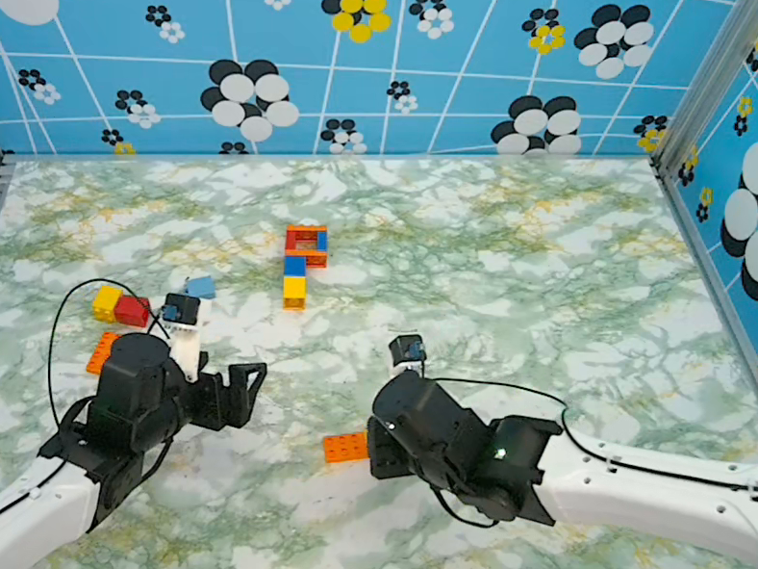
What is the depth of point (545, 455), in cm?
58.3
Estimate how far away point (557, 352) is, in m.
0.990
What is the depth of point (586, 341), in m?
1.002
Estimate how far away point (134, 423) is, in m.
0.659
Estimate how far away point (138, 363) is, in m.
0.663
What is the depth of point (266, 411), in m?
0.934
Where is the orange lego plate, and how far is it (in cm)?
(308, 242), 110.4 cm
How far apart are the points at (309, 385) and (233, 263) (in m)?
0.233
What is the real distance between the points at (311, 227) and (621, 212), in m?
0.508
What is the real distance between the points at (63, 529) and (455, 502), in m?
0.481
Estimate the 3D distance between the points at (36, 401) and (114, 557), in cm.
23.6
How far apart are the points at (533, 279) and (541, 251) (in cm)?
5.9
